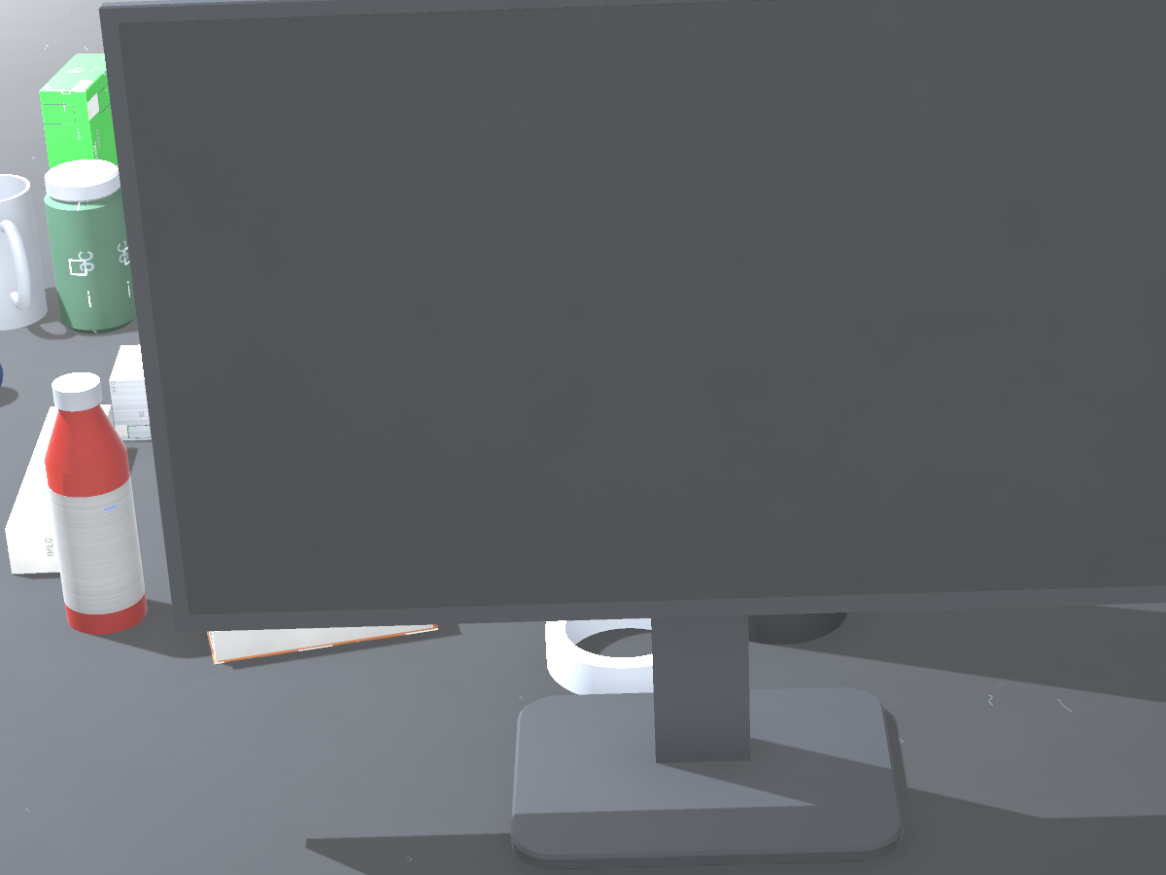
Estimate depth: the monitor near (652, 352).
Answer: 1.48 m
So how much further back is the jar near (89, 246) than the bottle near (93, 511), then?
Answer: 0.43 m
From where the camera sits, does the mug near (18, 257) lie nearer than the spot at pixel (574, 291)? Reply YES or NO.
Answer: NO
How far from the camera would you say the spot at pixel (38, 179) is?
Answer: 2.53 m
In three-dimensional space, how far apart are the spot at pixel (36, 272) and the monitor near (652, 352)?
Answer: 0.89 m
how far apart the spot at pixel (855, 843) and the spot at pixel (698, 667)
Answer: 0.14 m
